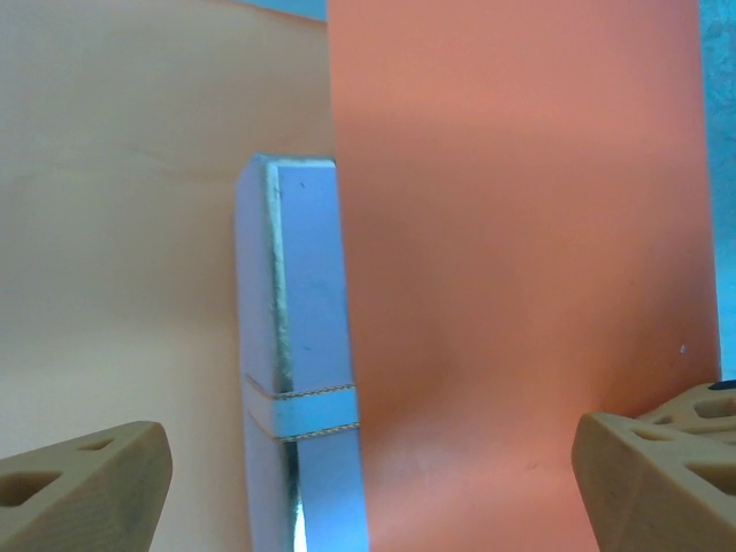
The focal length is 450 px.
Measured from the fingertips, the box at (297, 345) is 1 in away.
To point straight at the paper at (518, 288), the robot's hand shifts in its camera picture up.
The lateral correction needed for the paper at (518, 288) is to the right.
